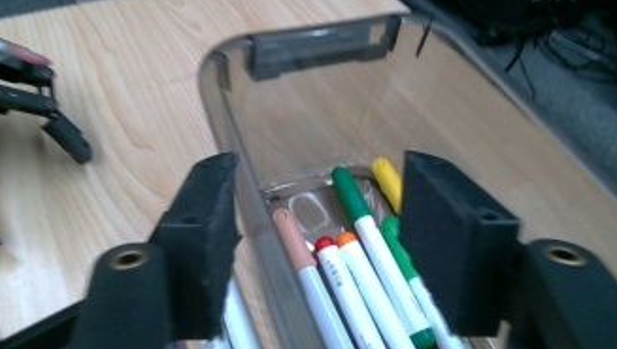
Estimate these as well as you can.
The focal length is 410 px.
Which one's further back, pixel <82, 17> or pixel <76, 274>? Pixel <82, 17>.
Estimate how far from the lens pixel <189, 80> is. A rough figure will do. About 0.37 m.
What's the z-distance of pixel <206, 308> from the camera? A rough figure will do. About 0.07 m.
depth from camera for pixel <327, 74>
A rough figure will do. About 0.26 m.
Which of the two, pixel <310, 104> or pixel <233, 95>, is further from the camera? Pixel <310, 104>.
